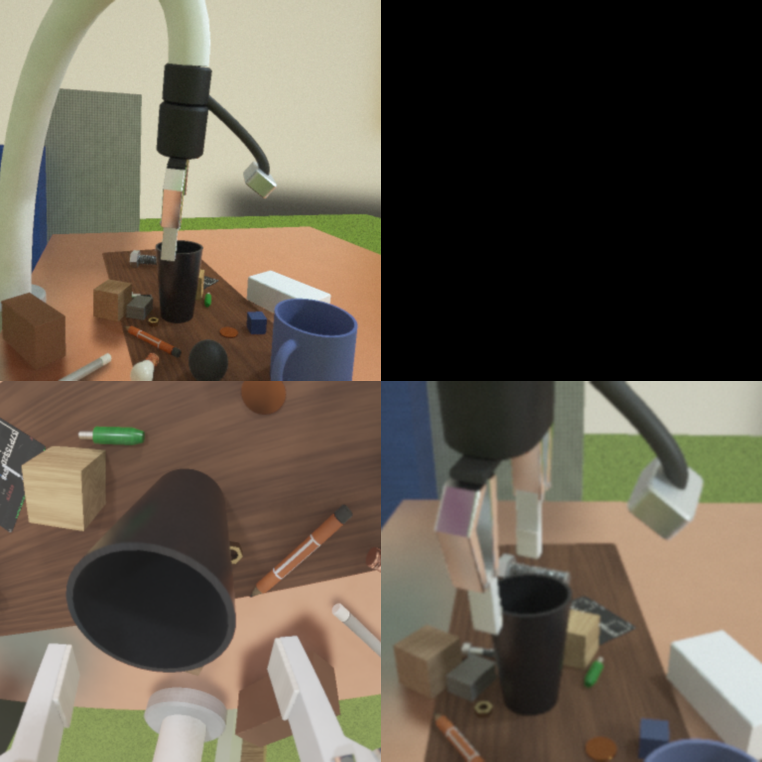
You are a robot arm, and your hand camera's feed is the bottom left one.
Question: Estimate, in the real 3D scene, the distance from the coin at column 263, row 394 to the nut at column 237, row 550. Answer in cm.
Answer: 10.0 cm

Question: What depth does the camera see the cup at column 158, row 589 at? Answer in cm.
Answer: 18.9 cm

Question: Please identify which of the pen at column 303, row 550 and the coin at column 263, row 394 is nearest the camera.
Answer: The coin

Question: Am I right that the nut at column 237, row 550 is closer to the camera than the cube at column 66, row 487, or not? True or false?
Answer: False

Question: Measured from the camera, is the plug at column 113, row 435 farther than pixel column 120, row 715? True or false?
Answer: False

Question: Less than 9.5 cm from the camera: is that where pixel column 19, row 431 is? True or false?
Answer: False

